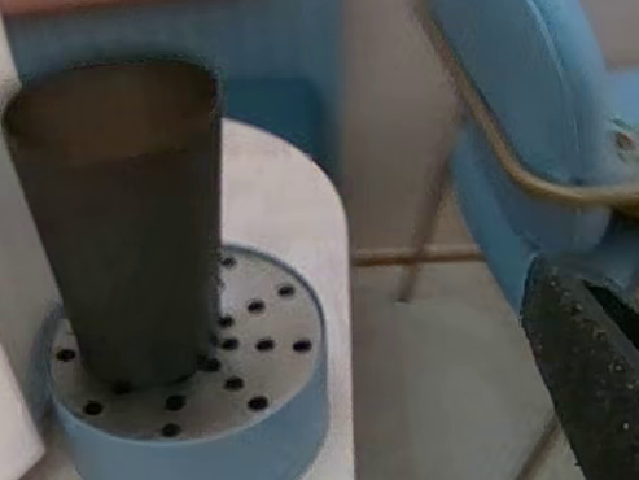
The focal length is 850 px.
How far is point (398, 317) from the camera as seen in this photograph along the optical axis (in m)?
1.612

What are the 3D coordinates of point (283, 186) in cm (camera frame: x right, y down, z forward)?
(-2.6, -3.5, 56.7)

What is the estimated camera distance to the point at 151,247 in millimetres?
301

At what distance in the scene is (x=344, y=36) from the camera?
140.3 cm

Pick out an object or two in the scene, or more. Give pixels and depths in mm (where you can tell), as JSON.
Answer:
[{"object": "dark cup", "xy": [119, 212], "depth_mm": 286}, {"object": "blue chair", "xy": [563, 118]}, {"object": "round blue drip tray", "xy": [213, 457], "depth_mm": 327}]

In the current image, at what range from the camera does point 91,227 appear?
0.289 m

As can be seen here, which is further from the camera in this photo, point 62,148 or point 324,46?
point 324,46

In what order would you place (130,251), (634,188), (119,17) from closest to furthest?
(130,251)
(634,188)
(119,17)

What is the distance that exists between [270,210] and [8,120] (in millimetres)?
269

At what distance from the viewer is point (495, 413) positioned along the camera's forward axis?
1.422 m

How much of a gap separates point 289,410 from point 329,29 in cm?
112.5

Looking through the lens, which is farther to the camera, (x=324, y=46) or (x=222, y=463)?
(x=324, y=46)

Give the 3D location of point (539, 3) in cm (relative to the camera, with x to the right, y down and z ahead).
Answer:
(18.5, -20.4, 80.1)

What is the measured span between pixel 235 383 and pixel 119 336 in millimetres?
55

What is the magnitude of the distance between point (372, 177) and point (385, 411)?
1.386ft

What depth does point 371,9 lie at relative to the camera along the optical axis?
1.378 m

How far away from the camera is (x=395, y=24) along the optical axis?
139.3cm

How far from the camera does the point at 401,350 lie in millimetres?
1543
